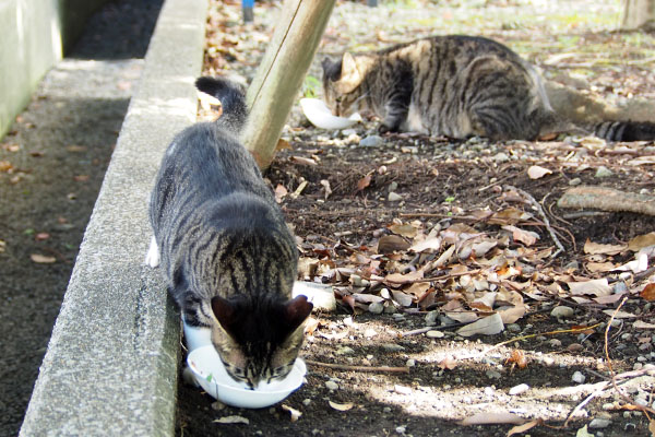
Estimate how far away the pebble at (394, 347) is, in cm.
354.7
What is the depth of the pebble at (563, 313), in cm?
374.8
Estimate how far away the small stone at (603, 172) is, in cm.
502.7
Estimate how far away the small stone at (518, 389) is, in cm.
318.4
